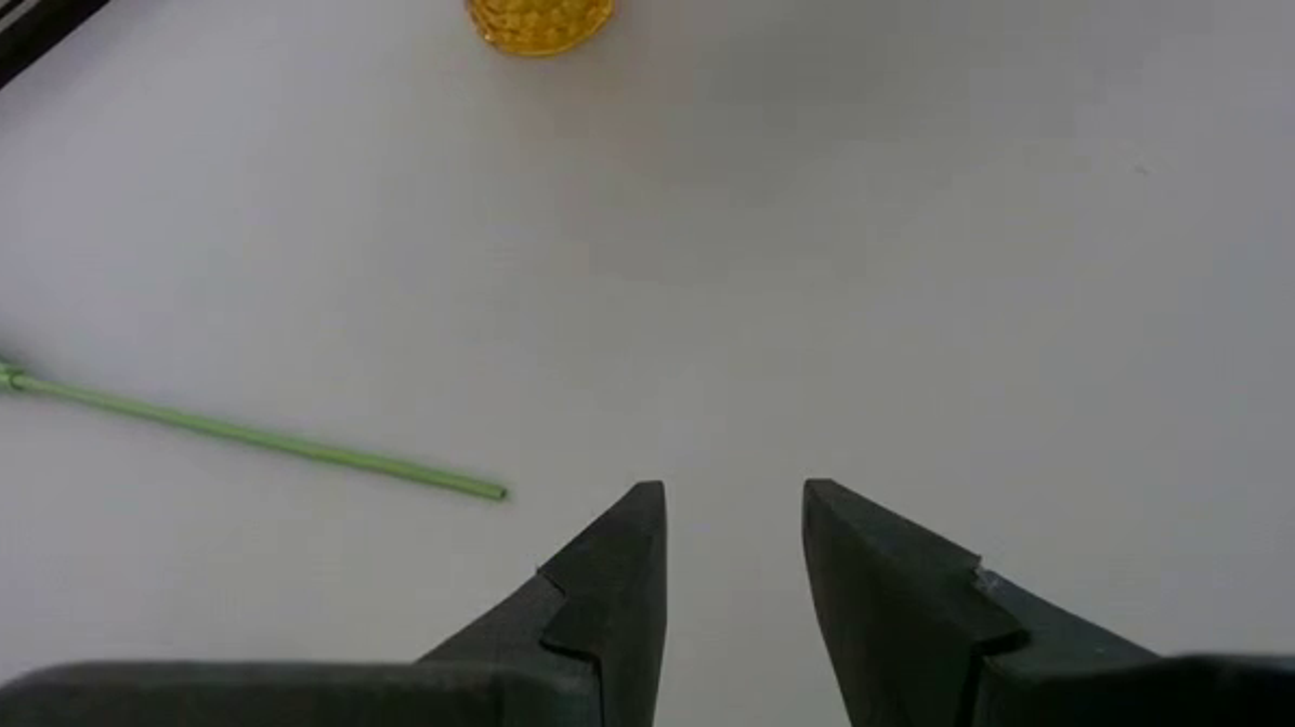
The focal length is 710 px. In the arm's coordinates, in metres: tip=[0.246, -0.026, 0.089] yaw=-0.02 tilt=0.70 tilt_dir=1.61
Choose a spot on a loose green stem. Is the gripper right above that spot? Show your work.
Loose green stem: at (247, 435)
Where the gripper would land: (720, 581)
Gap right in the picture ~ -0.156 m
Gap up in the picture ~ 0.049 m
Picture right, in the arm's axes = (cos(yaw), sin(yaw)) = (cos(-0.02), sin(-0.02)) = (1.000, -0.020)
Picture up, in the arm's axes = (-sin(yaw), cos(yaw)) = (0.020, 1.000)
Move = gap right * picture right + gap up * picture up = -0.156 * (1.000, -0.020) + 0.049 * (0.020, 1.000) = (-0.155, 0.052) m
Target = tip + move = (0.246, -0.026) + (-0.155, 0.052) = (0.091, 0.026) m
Distance to move = sqrt((-0.155)**2 + 0.052**2) = 0.163 m
Lined up (within 0.02 m)? 0.163 >= 0.02, so no
